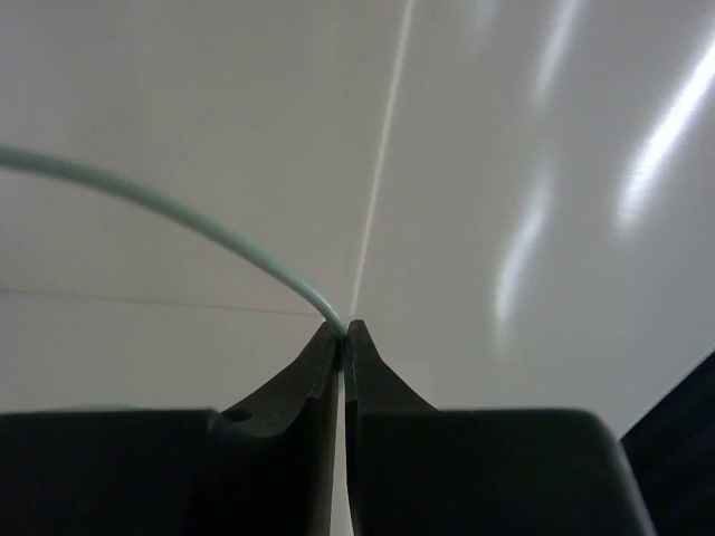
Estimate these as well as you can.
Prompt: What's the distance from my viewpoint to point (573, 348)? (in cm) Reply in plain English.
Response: In camera coordinates, point (573, 348) has a depth of 73.1 cm.

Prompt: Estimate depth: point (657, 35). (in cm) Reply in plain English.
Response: Relative to the camera, point (657, 35) sits at a depth of 39.2 cm.

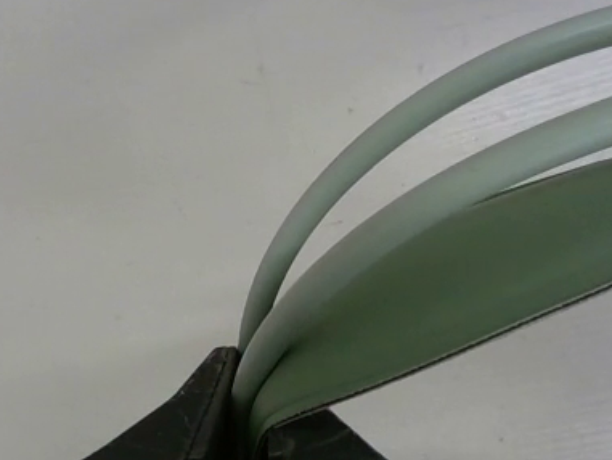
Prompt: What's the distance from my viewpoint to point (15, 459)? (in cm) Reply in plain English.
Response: In camera coordinates, point (15, 459) has a depth of 41.4 cm.

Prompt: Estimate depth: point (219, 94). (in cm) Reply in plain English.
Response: Relative to the camera, point (219, 94) sits at a depth of 38.7 cm.

